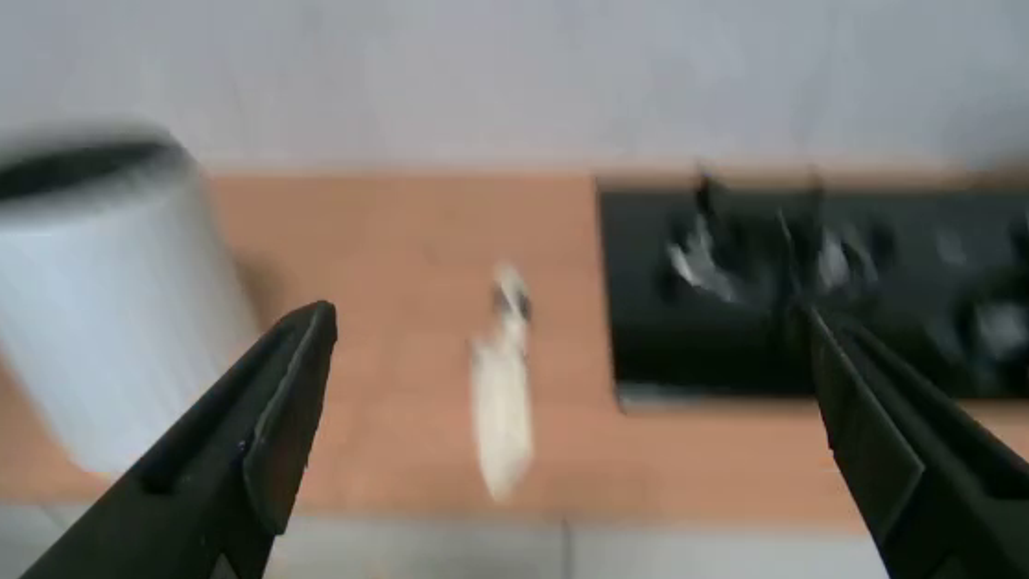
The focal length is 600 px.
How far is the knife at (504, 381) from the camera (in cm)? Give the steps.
Physical size ≈ 4.8 cm
Edge pixels: (470, 383), (527, 381)
Apparent size = √((527 - 470)² + (383 - 381)²) = 57 px
Depth = focal length · physical size / apparent size = 600 · 4.8 / 57 = 50.5 cm
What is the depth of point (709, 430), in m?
0.469
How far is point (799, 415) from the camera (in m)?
0.477
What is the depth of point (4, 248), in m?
0.315
